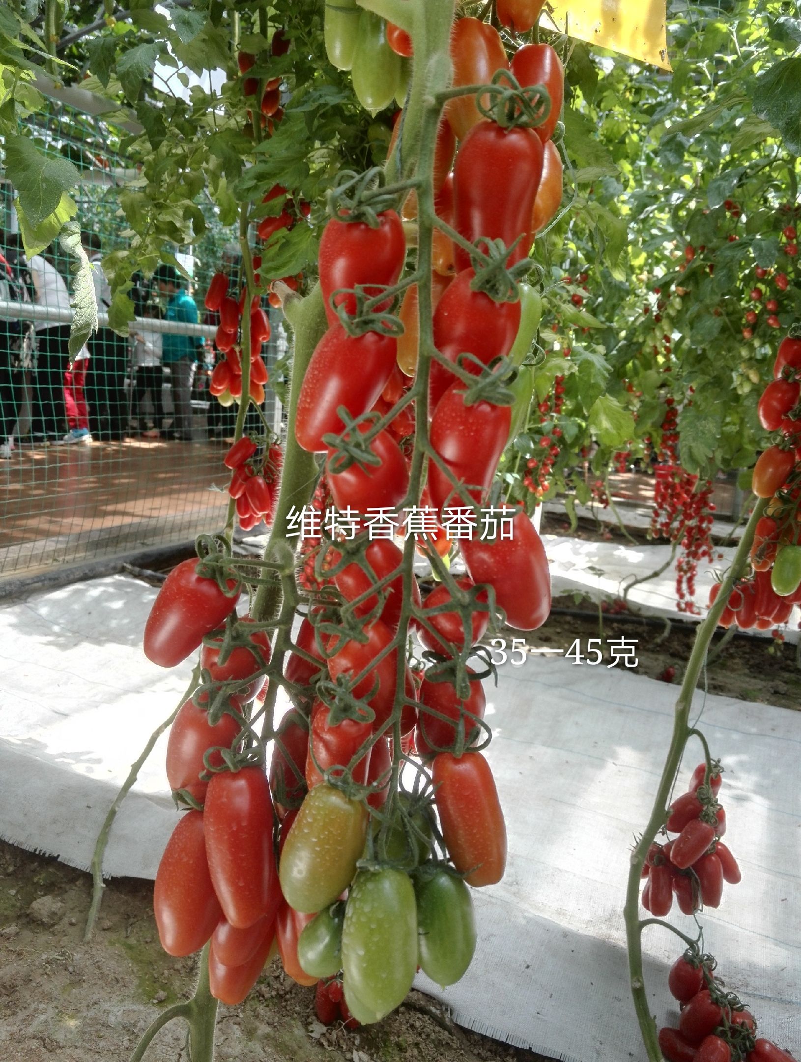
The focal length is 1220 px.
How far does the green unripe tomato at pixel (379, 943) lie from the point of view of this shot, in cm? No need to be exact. 52cm.
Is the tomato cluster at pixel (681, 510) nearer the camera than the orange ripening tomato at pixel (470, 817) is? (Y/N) N.
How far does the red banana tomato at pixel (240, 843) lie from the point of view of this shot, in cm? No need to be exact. 57cm.
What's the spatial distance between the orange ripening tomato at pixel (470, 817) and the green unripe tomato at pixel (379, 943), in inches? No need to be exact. 3in.
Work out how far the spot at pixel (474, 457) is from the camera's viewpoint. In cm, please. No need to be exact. 50cm.
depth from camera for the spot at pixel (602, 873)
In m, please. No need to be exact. 1.37m.
